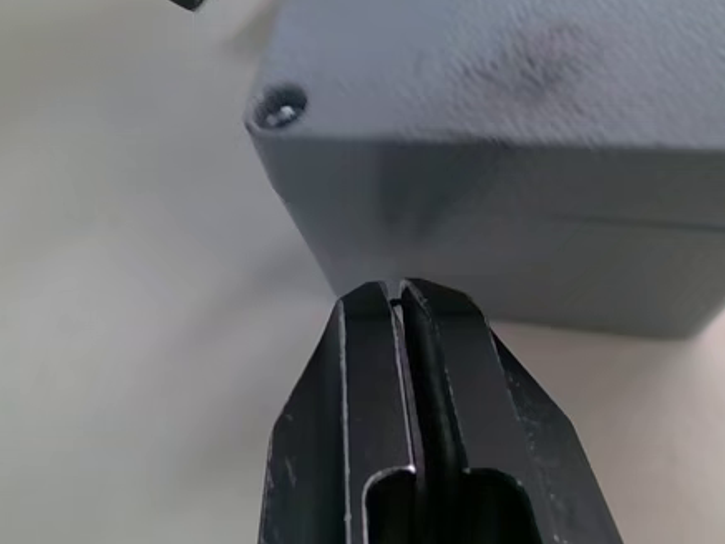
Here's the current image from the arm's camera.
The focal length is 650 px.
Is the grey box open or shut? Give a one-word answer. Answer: Shut
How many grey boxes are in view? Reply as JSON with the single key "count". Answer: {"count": 1}
How distant is the grey lid @ (563, 24) from the spot at pixel (327, 43)? Answer: Going straight from the spot at pixel (327, 43) to the grey lid @ (563, 24) covers 2.9 cm.
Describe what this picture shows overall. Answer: A grey box with a textured top and a recessed hole at one corner sits on a pale, plain surface. Black gripper fingers reach in from the bottom of the picture, with their tips by the side of the box. A small dark object is just visible at the top edge.
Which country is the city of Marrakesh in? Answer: Morocco
Compute the depth of the grey lid @ (563, 24) in camera coordinates. Answer: The scene depth at the grey lid @ (563, 24) is 7.8 cm.
From this vantage point, how far off is the spot at pixel (302, 422)? Answer: The distance between the lens and the spot at pixel (302, 422) is 7.0 cm.
Which is nearest the camera out of the spot at pixel (327, 43) and the spot at pixel (238, 271)? Answer: Between the spot at pixel (327, 43) and the spot at pixel (238, 271), the lens is nearest to the spot at pixel (327, 43).
